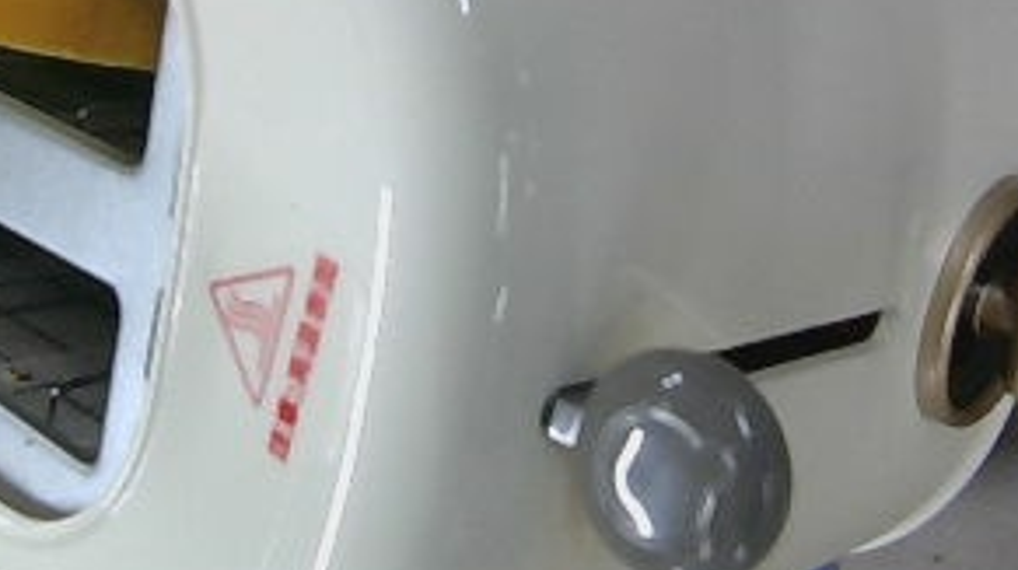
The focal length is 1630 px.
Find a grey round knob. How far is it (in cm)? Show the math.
Position in the image: (690, 466)
Edge pixels: (590, 507), (781, 431)
Span in pixels = √((781 − 590)² + (507 − 431)²) = 206 px
True span ≈ 2.2 cm
Depth = focal length × true span ÷ span in pixels = 1630 × 2.2 ÷ 206 = 17.4 cm
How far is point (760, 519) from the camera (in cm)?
16.4
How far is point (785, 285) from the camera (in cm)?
20.1
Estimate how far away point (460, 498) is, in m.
0.172
